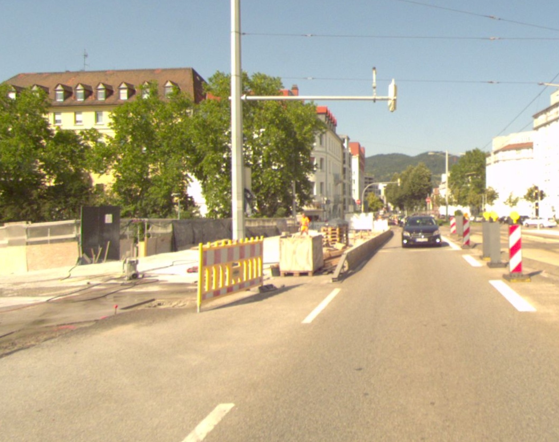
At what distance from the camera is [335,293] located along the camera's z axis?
1019 cm

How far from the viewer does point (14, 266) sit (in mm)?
20299

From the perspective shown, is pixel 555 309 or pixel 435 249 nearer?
pixel 555 309

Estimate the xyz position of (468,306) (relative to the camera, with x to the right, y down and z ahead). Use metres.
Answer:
(3.25, 1.50, 7.82)

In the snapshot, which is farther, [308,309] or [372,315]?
[308,309]

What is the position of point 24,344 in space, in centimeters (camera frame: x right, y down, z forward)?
(-348, 179, 849)

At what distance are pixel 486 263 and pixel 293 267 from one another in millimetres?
5872

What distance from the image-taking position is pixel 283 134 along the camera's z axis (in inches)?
1837

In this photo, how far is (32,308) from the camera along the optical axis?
11602 mm

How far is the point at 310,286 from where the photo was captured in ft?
37.8

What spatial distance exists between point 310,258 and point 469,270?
427cm

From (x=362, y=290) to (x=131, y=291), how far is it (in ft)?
19.2

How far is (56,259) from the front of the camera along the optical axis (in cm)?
1999

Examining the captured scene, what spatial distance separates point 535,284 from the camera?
9.19 meters

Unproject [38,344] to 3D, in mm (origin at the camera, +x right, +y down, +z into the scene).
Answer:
(-3277, 1796, 8431)

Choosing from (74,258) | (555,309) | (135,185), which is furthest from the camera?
(135,185)

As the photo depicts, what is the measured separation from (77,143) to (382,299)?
5965cm

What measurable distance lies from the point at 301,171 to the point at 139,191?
52.4 ft

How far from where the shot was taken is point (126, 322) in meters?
8.83

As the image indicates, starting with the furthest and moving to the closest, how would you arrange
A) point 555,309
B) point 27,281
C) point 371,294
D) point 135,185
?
point 135,185
point 27,281
point 371,294
point 555,309

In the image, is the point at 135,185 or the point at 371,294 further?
the point at 135,185

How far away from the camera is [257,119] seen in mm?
46683

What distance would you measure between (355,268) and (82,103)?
71266 mm
